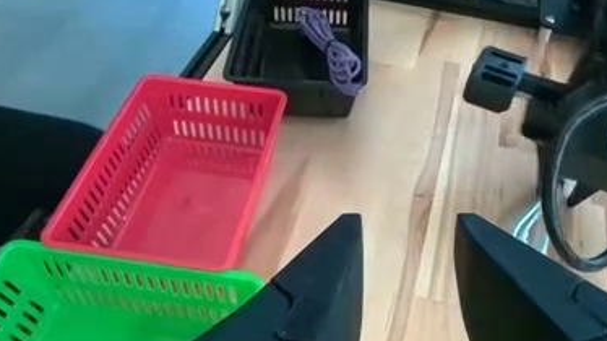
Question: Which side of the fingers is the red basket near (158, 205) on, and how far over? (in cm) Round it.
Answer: left by 17 cm

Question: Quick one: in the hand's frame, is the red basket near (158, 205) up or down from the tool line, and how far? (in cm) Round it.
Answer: down by 12 cm

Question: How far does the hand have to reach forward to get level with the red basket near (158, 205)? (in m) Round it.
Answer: 0.25 m

